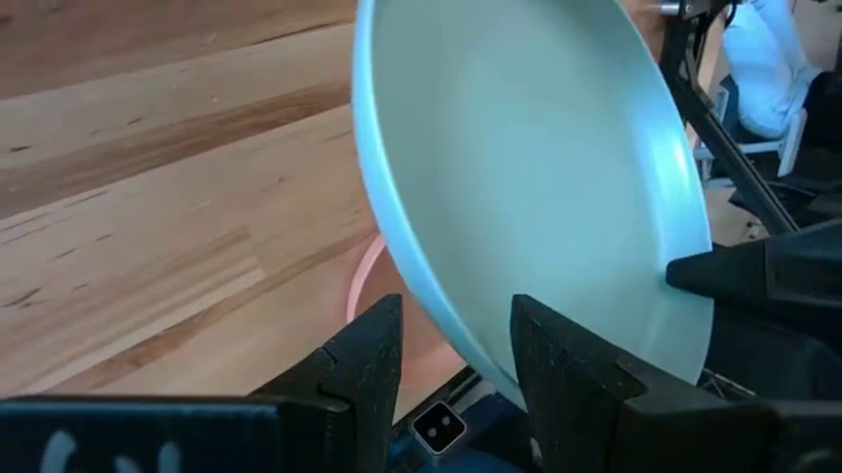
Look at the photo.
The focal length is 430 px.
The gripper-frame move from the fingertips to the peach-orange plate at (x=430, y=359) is 0 inches left, 8 inches down and 10 inches forward.
